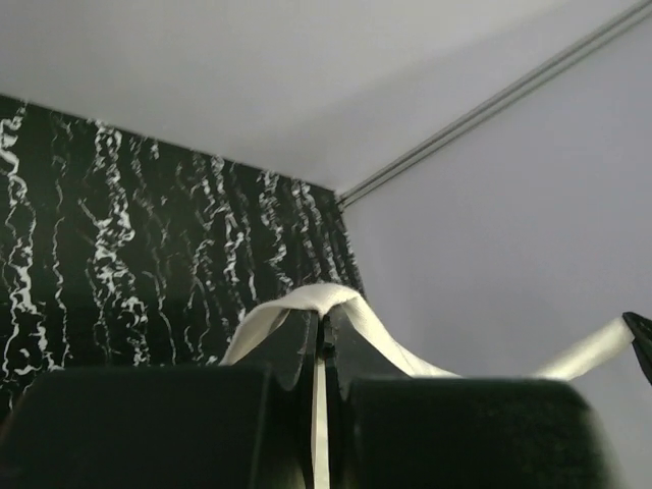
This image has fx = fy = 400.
- How far does the spot at (235, 287) lie from the point of view of this shot (centimeters)? Roughly is fine.
= 73
- Give the depth of the spot at (422, 265) relative to the camera. (Unit: centimeters) Roughly is fine.
= 98
- The spot at (459, 146) — depth (centimeters)? Roughly is fine.
= 94
- please estimate depth for the spot at (236, 123)
(Unit: centimeters) Roughly is fine.
= 75
- Which would the camera see as farther away: the spot at (132, 143) or the spot at (501, 239)?
= spot at (501, 239)
